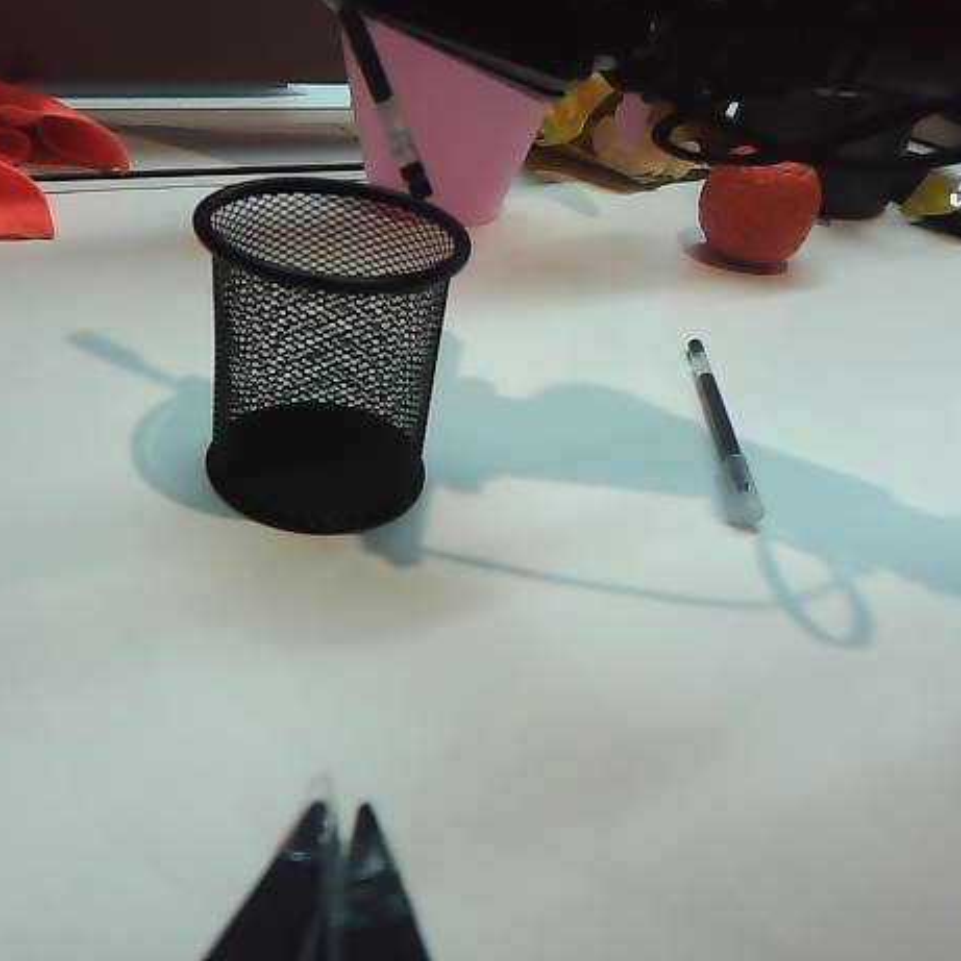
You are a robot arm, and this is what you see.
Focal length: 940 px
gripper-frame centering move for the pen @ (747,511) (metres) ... right by 0.135 and down by 0.123
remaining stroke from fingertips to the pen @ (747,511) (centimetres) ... 26.1
